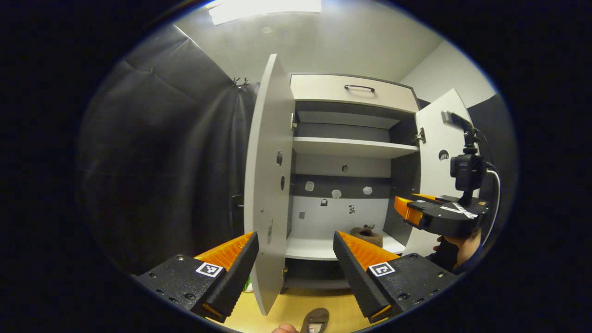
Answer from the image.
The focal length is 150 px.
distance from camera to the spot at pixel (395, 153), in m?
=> about 0.512 m
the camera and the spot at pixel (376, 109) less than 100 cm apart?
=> yes
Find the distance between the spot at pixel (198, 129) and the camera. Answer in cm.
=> about 58.3 cm
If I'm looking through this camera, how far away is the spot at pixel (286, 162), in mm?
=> about 437 mm
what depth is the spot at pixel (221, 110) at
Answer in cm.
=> about 75.9 cm
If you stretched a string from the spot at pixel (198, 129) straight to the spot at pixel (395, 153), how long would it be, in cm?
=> about 90.0 cm
